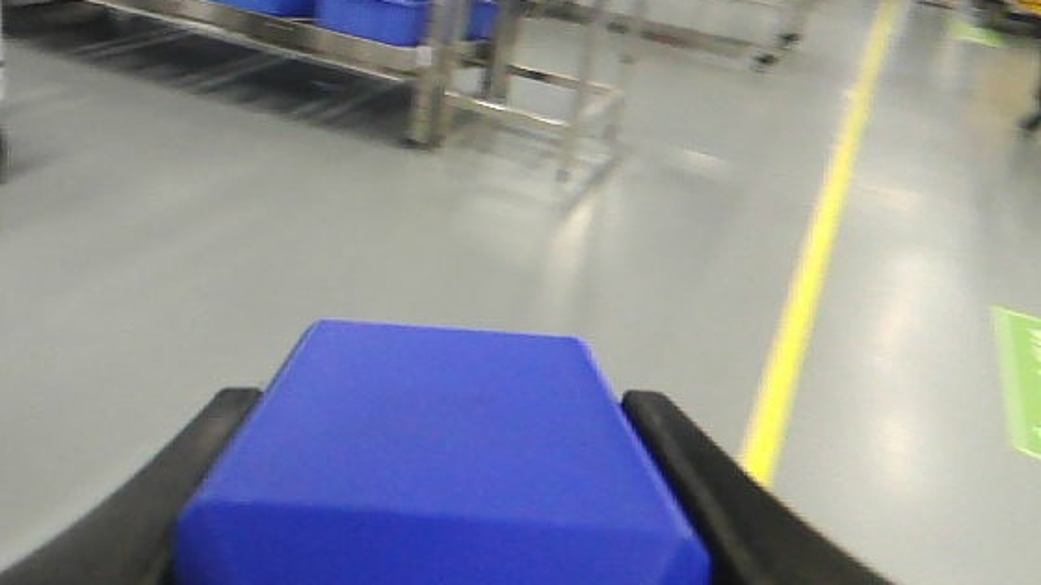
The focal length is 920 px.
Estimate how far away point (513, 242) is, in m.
2.547
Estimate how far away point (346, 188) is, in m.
2.739
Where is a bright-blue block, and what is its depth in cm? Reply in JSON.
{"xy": [439, 519], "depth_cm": 8.4}
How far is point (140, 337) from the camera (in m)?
1.908
